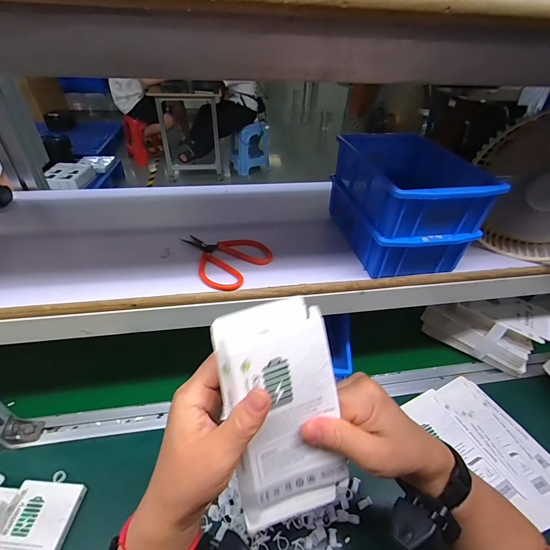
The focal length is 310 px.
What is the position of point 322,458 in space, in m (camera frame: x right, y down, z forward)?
(0.037, 0.145, 0.242)

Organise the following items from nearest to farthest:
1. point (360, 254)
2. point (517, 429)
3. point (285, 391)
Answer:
1. point (285, 391)
2. point (360, 254)
3. point (517, 429)

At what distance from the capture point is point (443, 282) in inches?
16.23

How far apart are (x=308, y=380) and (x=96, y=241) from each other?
464 millimetres

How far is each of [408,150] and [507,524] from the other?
1.506 ft

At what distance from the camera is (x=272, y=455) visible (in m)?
0.229

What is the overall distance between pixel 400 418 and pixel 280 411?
3.89 inches

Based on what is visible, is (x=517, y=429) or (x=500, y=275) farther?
(x=517, y=429)

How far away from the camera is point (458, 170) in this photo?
388 millimetres

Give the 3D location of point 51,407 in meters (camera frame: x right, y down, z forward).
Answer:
(-0.375, 0.222, 0.516)

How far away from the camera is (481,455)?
425mm

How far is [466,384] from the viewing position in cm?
52.5

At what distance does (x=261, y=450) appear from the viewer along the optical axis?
0.224 m

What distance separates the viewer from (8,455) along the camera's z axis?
422 mm

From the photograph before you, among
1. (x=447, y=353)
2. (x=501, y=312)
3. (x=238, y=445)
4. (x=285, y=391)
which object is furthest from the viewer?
(x=447, y=353)

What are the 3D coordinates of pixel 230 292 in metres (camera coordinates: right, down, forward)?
(-0.052, 0.020, 0.363)

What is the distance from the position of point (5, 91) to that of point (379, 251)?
0.606 metres

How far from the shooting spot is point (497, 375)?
1.799ft

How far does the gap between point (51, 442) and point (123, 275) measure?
0.893ft

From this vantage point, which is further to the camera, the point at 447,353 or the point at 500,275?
the point at 447,353

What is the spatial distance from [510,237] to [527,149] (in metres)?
0.191

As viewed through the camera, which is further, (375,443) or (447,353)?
(447,353)

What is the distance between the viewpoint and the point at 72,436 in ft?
1.461
